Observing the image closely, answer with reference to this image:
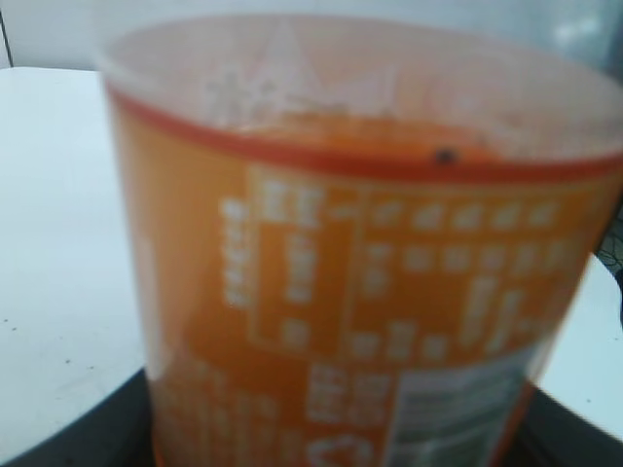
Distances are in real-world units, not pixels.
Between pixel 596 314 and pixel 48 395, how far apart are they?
10.67 inches

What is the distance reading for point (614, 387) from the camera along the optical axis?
220 millimetres

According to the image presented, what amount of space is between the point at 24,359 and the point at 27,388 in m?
0.018

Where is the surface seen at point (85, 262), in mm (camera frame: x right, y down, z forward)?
(-129, 25, 274)

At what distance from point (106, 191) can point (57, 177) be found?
0.044m

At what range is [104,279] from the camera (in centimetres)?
26.3

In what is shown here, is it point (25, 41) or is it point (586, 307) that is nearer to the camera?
point (586, 307)

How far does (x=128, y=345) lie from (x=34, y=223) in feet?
0.428

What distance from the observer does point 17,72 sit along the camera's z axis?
21.78 inches

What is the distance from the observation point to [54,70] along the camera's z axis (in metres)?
0.570

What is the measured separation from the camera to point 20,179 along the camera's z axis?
348 millimetres

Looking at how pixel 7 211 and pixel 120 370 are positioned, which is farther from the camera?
pixel 7 211

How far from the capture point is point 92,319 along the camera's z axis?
0.237 meters

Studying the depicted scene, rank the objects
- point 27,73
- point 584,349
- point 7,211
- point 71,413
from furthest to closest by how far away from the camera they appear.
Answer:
1. point 27,73
2. point 7,211
3. point 584,349
4. point 71,413

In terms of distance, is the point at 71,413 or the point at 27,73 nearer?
the point at 71,413

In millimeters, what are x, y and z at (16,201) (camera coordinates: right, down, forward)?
(-198, -11, 323)

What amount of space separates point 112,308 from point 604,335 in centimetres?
25.2

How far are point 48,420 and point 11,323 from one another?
0.214 ft

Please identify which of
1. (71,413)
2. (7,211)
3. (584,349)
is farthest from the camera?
(7,211)

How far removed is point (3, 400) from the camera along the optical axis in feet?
0.644

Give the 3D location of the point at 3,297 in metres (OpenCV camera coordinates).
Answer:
(-0.157, 0.041, 0.247)

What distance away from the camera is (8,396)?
0.198 meters

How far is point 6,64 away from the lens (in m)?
0.583
